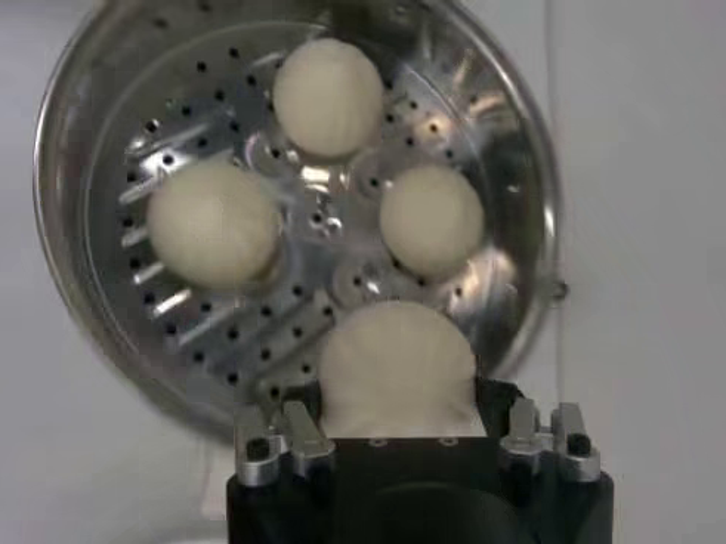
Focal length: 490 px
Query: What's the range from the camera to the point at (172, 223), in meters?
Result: ~0.273 m
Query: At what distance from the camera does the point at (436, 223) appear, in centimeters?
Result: ~31.2 cm
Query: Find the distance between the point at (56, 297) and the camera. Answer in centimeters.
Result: ~41.9 cm
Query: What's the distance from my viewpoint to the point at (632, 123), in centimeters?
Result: ~60.9 cm
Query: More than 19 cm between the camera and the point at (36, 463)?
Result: yes
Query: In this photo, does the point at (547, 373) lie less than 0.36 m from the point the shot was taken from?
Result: no
